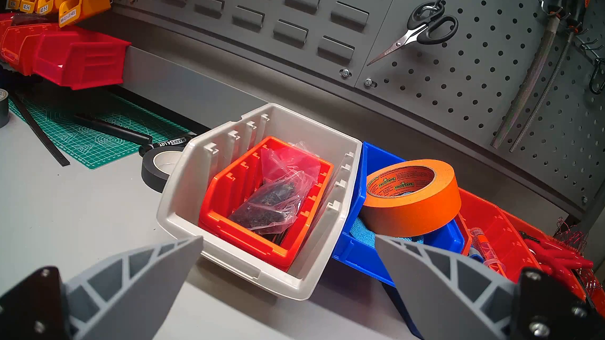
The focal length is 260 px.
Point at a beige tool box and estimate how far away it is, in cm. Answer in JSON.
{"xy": [248, 266], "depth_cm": 21.1}
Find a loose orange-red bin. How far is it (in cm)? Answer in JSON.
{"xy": [245, 235], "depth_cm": 24.2}
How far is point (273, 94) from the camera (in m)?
0.424
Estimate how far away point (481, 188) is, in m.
0.378
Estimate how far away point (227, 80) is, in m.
0.438
